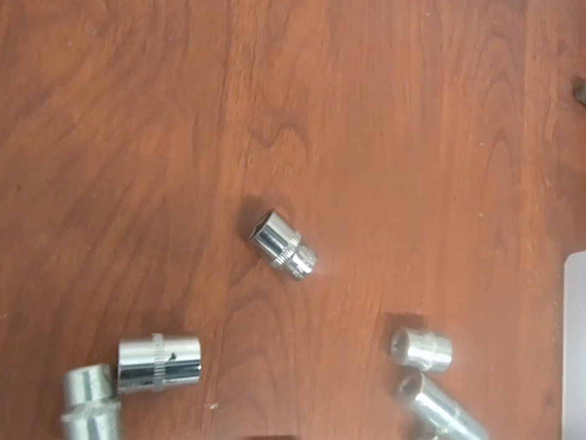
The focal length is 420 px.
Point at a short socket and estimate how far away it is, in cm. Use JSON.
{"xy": [276, 238], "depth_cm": 15.9}
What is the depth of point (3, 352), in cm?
12.7
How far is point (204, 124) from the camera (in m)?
0.164
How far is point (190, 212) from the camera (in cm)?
15.8
